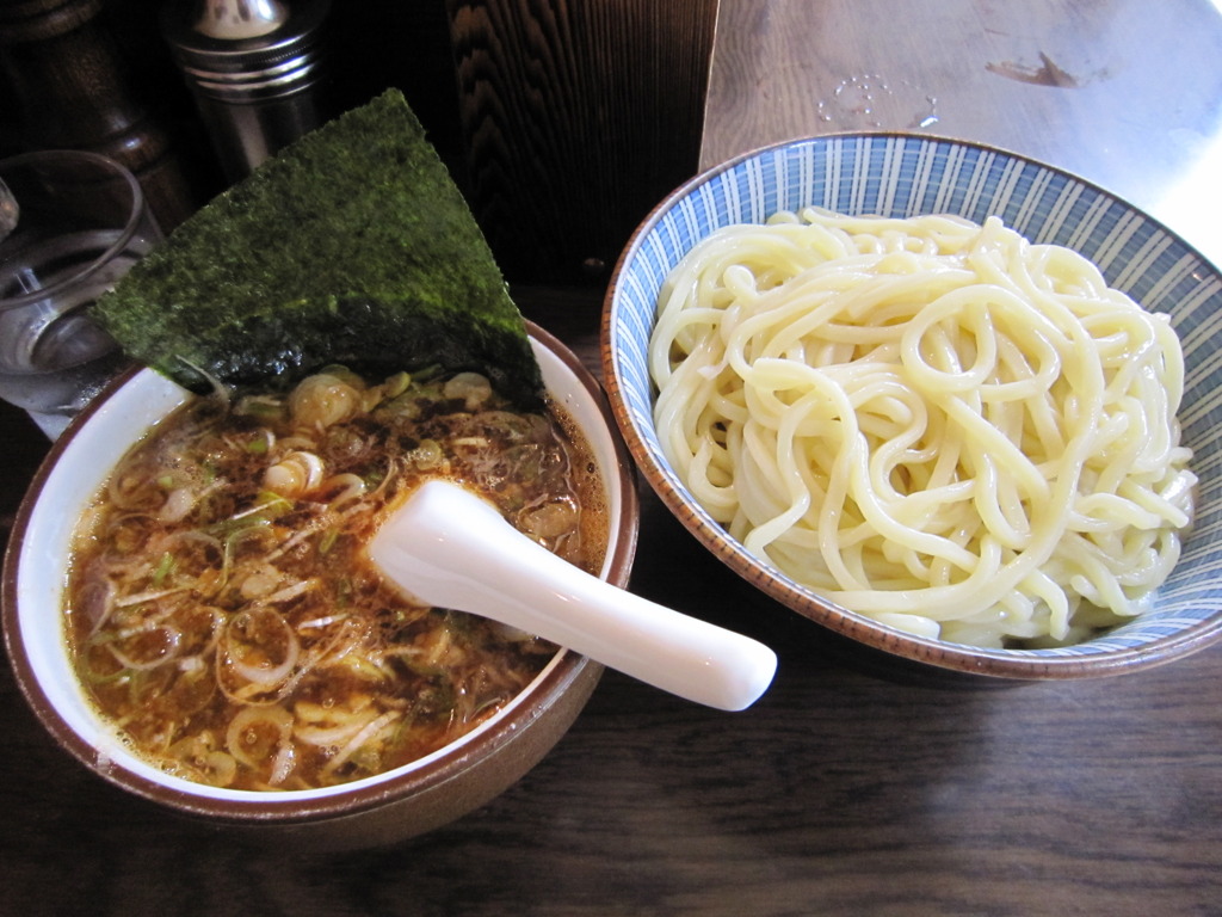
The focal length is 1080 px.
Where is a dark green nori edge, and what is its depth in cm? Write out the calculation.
Location: (327, 269)
Edge pixels: (97, 306), (489, 254)
Apparent size = sqrt((489 - 97)^2 + (306 - 254)^2) = 395 px
Actual size: about 10.8 cm
Distance = focal length * actual size / apparent size = 1080 * 10.8 / 395 = 29.5 cm
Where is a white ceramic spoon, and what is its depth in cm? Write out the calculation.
Location: (560, 598)
Edge pixels: (384, 524), (761, 690)
Apparent size = sqrt((761 - 384)^2 + (690 - 524)^2) = 412 px
Actual size: about 9.3 cm
Distance = focal length * actual size / apparent size = 1080 * 9.3 / 412 = 24.4 cm
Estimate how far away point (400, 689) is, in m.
0.262
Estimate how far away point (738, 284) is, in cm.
33.1
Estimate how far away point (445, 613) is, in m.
0.274
